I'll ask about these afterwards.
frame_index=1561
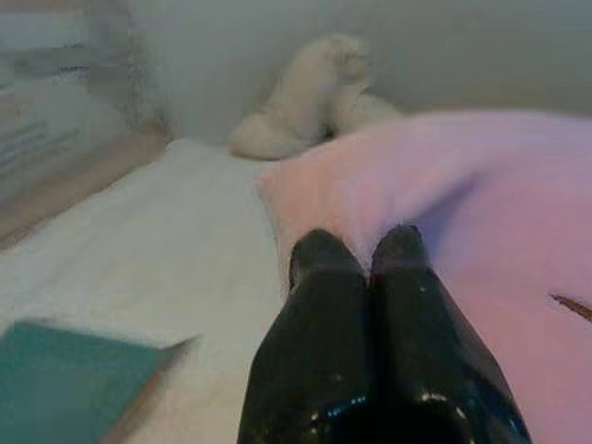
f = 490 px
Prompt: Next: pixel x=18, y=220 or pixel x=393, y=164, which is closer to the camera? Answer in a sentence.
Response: Pixel x=393, y=164 is nearer the lens.

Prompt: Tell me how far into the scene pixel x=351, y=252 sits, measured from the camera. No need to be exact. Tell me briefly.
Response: Close to 3 inches.

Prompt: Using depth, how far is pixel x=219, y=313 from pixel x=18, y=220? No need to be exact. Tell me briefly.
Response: roughly 21 inches

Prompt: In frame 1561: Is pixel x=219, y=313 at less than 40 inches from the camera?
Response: Yes

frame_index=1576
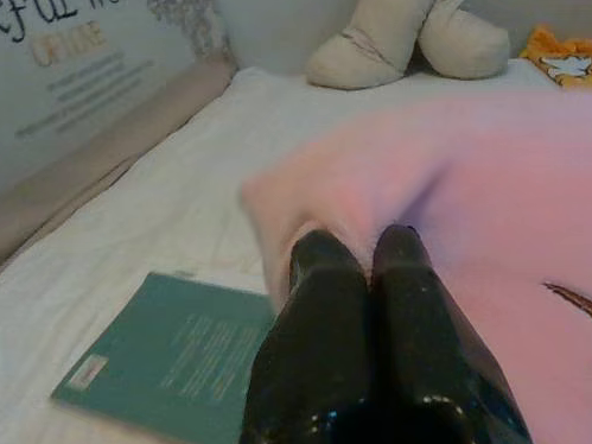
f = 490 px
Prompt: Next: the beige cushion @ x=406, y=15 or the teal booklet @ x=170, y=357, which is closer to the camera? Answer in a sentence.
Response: The teal booklet is the nearer one.

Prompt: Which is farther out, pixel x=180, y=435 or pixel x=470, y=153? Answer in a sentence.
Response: That's pixel x=180, y=435.

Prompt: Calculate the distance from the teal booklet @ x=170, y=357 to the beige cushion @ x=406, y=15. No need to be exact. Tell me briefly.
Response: About 37 inches apart.

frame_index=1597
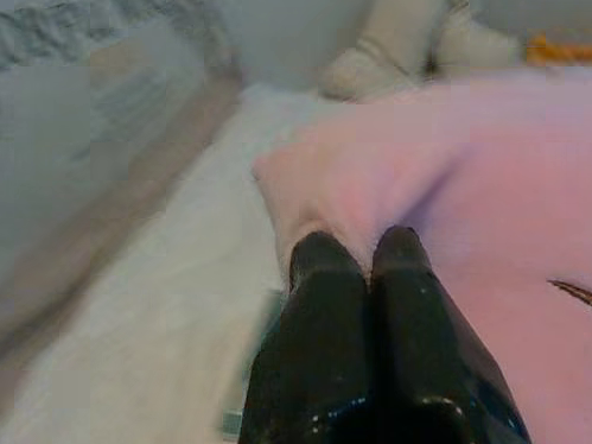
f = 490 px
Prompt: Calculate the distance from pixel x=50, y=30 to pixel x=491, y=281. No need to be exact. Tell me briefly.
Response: Around 28 inches, point to point.

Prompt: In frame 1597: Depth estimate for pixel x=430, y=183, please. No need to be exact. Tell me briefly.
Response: 4 inches, roughly.

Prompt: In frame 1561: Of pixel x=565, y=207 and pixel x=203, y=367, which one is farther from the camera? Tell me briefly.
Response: pixel x=203, y=367

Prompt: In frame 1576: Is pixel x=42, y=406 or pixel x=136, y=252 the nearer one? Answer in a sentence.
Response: Pixel x=42, y=406 is nearer the lens.

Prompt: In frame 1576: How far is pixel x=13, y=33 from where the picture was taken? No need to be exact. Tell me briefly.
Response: Looks like 28 inches.

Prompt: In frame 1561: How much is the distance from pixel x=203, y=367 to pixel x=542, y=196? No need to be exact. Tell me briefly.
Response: About 19 inches, straight-line.

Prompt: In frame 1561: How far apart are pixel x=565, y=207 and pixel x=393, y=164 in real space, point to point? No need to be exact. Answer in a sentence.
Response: It's about 2 inches.

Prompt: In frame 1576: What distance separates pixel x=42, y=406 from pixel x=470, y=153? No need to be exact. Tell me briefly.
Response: Roughly 17 inches in a straight line.

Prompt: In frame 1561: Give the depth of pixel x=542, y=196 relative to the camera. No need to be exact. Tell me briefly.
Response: 5 inches or so.

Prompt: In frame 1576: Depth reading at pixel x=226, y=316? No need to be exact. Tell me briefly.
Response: About 18 inches.

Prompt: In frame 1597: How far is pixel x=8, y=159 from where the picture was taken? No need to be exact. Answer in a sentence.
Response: It's about 22 inches away.

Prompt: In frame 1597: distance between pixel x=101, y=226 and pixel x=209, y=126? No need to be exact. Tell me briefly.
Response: Somewhere around 16 inches.

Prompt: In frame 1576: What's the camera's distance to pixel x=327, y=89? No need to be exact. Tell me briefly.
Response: 45 inches.

